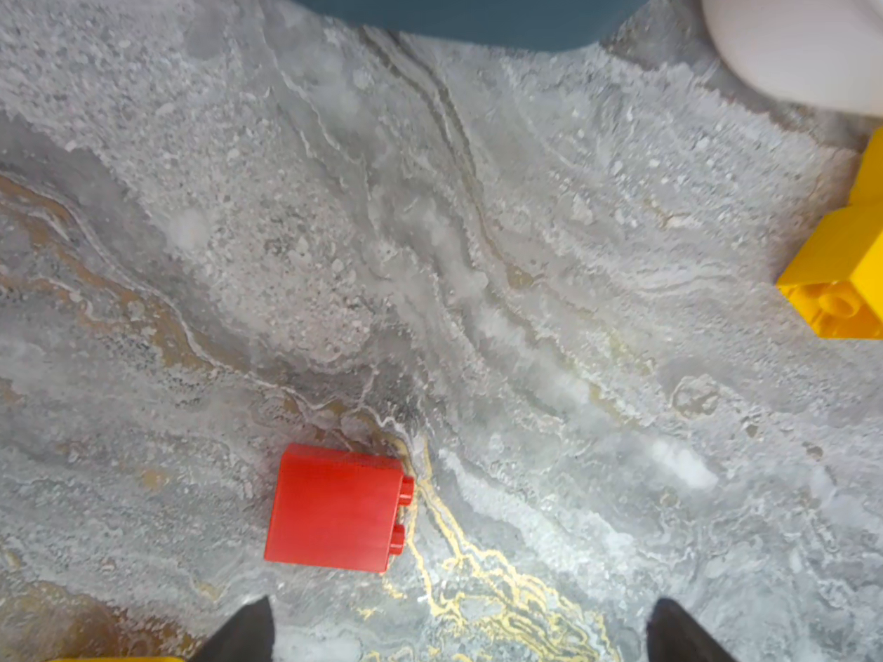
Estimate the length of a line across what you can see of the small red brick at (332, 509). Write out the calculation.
Real size ≈ 3.9 cm
Edges: (274, 501), (399, 519)
Apparent size = √((399 − 274)² + (519 − 501)²) = 126 px
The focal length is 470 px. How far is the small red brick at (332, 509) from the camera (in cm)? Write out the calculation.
Distance from the camera = focal length × real size / apparent size = 470 × 3.9 / 126 = 14.5 cm
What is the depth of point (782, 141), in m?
0.191
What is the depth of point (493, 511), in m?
0.176
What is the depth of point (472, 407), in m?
0.172
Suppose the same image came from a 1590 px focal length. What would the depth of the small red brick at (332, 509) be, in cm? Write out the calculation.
Distance from the camera = focal length × real size / apparent size = 1590 × 3.9 / 126 = 49.2 cm
